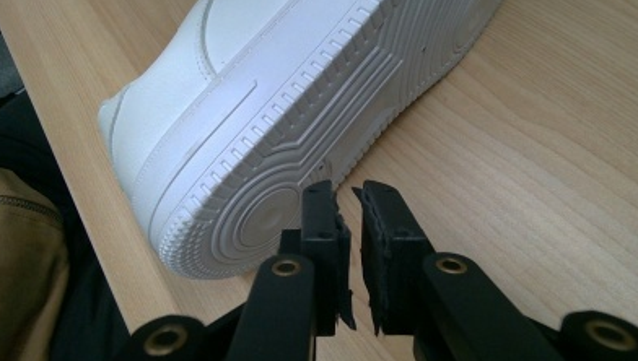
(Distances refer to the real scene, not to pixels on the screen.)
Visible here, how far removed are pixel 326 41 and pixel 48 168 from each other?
37.5cm

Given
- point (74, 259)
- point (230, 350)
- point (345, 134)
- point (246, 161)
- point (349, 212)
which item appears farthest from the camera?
point (74, 259)

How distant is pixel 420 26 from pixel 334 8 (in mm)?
43

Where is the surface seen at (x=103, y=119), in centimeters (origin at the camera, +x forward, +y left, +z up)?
(16.2, 9.9, 2.8)

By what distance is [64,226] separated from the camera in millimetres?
320

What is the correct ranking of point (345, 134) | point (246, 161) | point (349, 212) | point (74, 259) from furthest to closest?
point (74, 259) → point (349, 212) → point (345, 134) → point (246, 161)

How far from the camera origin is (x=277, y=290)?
64 mm

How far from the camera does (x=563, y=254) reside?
16.2cm

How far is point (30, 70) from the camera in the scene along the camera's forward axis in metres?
0.301

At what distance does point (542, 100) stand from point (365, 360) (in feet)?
0.541

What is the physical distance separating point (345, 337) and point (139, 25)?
0.952 ft

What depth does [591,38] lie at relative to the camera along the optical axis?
0.200m

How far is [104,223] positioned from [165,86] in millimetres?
127

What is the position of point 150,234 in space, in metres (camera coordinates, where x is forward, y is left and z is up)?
(0.136, 0.065, -0.021)

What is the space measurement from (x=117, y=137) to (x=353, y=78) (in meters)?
0.103

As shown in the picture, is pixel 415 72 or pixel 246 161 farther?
pixel 415 72

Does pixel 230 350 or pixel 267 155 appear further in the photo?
pixel 267 155

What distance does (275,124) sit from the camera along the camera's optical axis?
122 mm

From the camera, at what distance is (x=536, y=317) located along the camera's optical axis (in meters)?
0.154

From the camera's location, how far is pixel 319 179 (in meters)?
0.165

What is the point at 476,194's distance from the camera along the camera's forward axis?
181mm

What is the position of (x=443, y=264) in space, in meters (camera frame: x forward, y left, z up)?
(0.071, -0.025, -0.017)

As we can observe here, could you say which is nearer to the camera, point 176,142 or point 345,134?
point 176,142
